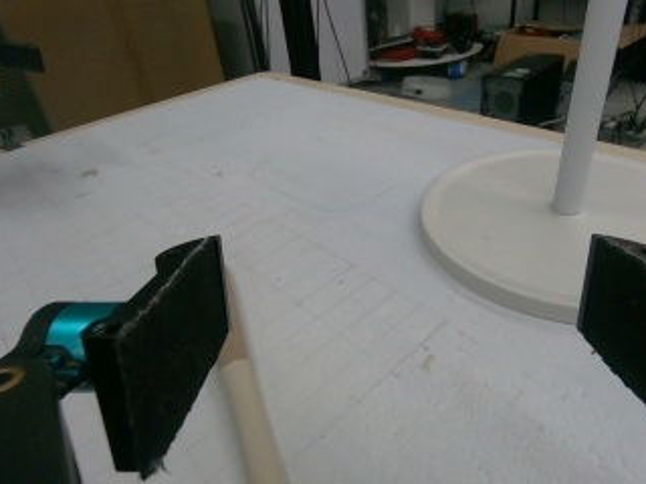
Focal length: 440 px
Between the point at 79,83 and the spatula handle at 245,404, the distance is 75.6in.
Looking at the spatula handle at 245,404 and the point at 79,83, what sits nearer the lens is the spatula handle at 245,404.
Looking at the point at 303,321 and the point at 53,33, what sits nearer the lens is the point at 303,321.
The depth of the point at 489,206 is 12.4in.
